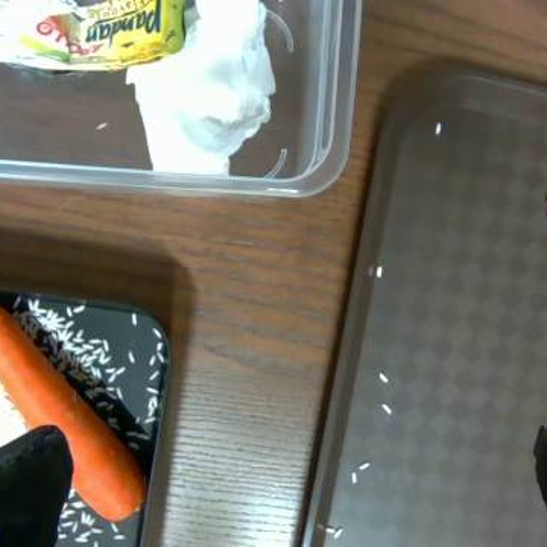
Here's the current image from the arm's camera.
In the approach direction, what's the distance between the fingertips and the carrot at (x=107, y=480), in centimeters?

10.4

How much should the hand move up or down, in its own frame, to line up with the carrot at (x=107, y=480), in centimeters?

down: 12.9

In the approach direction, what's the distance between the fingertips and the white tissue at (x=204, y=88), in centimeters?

19.2

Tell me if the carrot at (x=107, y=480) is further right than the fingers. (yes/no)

no

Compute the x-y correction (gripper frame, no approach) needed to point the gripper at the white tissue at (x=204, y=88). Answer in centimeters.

left: 5.0, up: 4.7

